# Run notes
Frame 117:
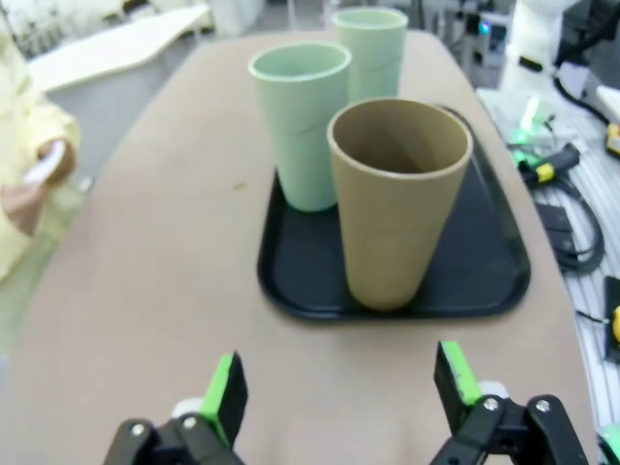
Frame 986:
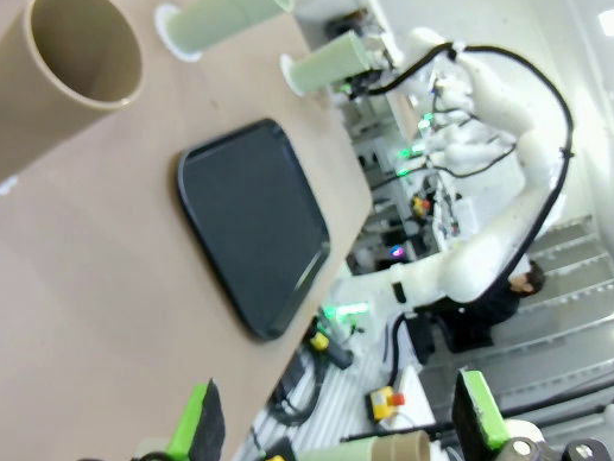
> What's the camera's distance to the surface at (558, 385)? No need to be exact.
around 3093 mm
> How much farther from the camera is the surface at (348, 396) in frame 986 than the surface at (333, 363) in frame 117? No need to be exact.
757 mm
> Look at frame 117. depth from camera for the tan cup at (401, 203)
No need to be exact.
around 188 mm
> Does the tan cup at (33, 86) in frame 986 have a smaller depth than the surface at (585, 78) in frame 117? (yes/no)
yes
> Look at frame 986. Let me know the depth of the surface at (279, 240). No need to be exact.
around 648 mm
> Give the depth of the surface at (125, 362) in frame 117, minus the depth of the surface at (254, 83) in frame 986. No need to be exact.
-450 mm
